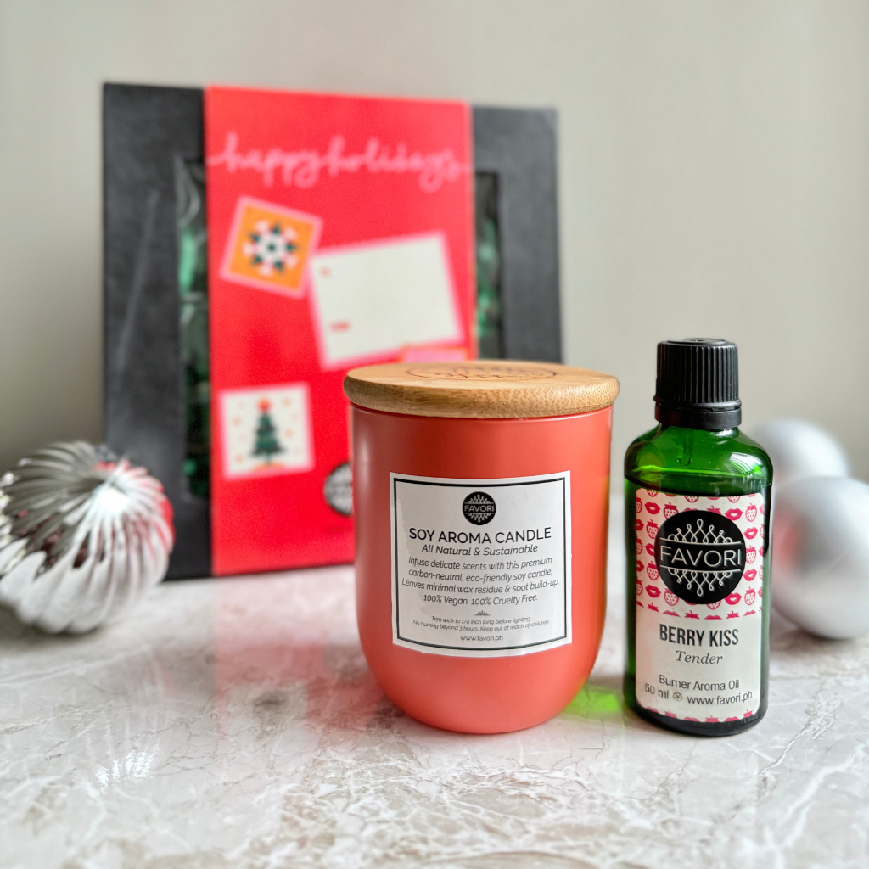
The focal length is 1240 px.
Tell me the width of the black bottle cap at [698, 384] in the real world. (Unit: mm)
approx. 22 mm
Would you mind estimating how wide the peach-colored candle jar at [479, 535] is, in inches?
approx. 2.5 in
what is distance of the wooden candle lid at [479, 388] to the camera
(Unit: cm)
approx. 31.3 cm
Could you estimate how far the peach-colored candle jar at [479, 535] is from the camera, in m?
approx. 0.314 m
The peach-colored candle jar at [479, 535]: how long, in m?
approx. 0.096 m
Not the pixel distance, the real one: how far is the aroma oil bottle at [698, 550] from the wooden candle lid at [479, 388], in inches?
approx. 2.8 in
